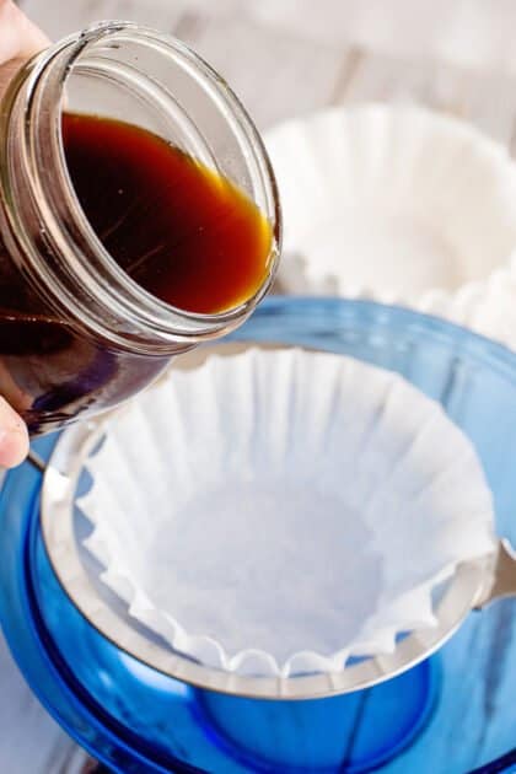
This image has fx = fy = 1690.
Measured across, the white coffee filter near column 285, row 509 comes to 15.0 centimeters.
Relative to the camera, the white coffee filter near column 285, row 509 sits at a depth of 63.4 centimeters.
